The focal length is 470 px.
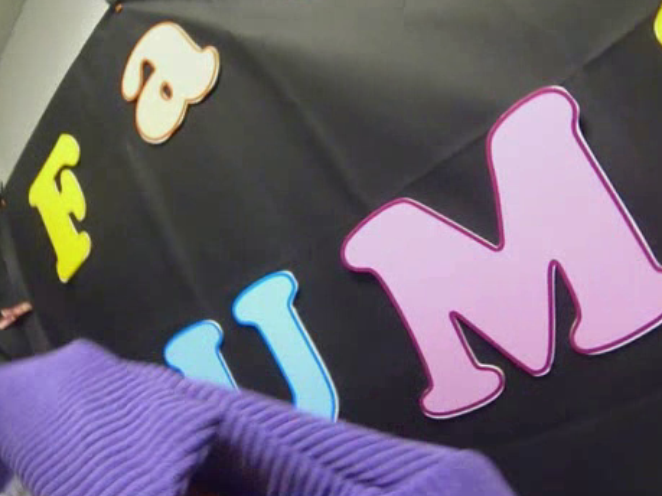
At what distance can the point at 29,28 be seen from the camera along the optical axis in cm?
157.3

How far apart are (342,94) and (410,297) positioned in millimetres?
284

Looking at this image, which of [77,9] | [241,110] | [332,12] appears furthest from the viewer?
[77,9]

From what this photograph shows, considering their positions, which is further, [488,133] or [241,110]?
[241,110]

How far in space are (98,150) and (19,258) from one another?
1.633ft

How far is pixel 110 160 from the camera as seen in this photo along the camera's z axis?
2.628 feet

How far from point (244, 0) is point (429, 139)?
0.385 m

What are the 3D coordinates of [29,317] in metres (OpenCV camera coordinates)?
(-0.760, 0.211, 0.987)

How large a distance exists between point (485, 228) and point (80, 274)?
80.3 centimetres

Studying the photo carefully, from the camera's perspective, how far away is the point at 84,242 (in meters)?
0.857

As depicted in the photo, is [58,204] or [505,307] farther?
[58,204]

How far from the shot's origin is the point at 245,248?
639 mm

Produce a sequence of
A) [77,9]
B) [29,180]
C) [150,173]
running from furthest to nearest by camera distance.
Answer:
[77,9] → [29,180] → [150,173]

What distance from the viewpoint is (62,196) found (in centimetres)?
89.5

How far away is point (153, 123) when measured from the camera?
2.404 feet

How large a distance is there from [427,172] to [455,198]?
4.6 centimetres

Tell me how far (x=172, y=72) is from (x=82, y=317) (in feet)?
1.996

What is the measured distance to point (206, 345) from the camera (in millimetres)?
675

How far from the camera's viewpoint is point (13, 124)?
170.3cm

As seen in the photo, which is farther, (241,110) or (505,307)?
(241,110)

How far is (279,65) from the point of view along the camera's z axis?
602 millimetres

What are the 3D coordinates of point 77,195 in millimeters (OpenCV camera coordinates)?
(-530, -134, 867)

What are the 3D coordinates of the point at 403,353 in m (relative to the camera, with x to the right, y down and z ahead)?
(0.091, 0.133, 0.526)
